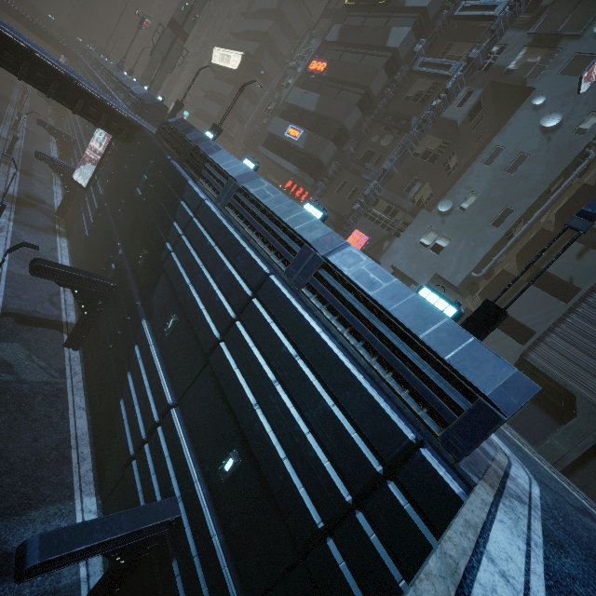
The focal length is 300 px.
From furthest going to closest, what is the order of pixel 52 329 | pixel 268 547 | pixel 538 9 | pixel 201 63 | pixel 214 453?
pixel 201 63
pixel 538 9
pixel 52 329
pixel 214 453
pixel 268 547

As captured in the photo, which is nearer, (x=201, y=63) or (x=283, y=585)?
(x=283, y=585)

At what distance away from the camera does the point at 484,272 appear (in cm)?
1705

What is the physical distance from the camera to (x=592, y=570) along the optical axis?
5418 millimetres

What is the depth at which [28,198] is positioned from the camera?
27281 mm

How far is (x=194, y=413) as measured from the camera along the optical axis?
32.8 ft

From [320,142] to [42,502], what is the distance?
26.0 m

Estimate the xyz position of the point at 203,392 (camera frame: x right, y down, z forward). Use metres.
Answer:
(-3.17, 3.17, 9.98)

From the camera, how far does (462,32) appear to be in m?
21.8

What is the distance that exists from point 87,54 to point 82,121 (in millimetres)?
27879

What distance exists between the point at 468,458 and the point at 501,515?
1.30 metres

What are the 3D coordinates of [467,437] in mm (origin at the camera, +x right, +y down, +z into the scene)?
(3124, 2573, 5508)

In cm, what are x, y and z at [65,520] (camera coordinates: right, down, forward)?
(-858, 820, 1101)

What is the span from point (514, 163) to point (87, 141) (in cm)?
3938

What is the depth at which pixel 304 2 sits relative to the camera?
3834 centimetres

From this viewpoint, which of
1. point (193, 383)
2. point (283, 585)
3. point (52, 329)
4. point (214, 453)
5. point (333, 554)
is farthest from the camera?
point (52, 329)

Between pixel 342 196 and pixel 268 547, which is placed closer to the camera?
pixel 268 547

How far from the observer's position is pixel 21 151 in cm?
3472

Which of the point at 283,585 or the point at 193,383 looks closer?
the point at 283,585

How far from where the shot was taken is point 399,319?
6.93 m

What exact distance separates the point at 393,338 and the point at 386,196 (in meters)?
18.1

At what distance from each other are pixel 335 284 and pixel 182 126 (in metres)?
16.6

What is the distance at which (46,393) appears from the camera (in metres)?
14.2
